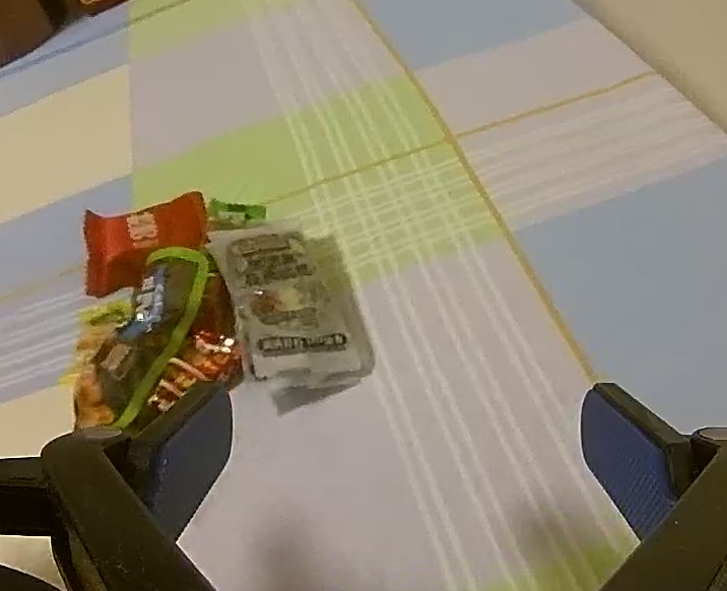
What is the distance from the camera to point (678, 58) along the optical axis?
0.353m

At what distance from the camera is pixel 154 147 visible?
0.444 m

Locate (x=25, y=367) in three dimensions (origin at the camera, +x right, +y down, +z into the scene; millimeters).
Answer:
(-167, 38, 350)

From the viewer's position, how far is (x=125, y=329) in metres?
0.306

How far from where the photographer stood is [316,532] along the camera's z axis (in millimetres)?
259

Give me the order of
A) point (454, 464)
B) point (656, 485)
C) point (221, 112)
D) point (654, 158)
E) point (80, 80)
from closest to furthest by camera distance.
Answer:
point (656, 485) → point (454, 464) → point (654, 158) → point (221, 112) → point (80, 80)

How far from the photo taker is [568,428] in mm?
260

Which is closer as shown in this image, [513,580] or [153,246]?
[513,580]

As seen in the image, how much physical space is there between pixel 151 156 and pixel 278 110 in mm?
82

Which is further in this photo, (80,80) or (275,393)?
(80,80)

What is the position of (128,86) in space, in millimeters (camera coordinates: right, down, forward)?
(-168, -144, 505)

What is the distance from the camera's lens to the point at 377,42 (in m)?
0.457

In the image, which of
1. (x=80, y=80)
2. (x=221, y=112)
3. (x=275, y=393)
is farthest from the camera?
(x=80, y=80)

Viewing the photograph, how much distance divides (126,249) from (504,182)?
18.1cm

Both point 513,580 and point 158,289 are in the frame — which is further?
point 158,289

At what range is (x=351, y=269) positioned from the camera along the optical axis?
33.6 cm

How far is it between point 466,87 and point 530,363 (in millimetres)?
184

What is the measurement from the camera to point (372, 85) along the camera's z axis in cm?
42.7

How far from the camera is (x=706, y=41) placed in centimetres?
32.0

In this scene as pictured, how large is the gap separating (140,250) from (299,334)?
0.104 meters

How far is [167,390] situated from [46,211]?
7.66 inches

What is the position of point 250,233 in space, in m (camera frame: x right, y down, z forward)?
(-0.050, -0.027, 0.332)

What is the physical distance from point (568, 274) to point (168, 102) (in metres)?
0.299
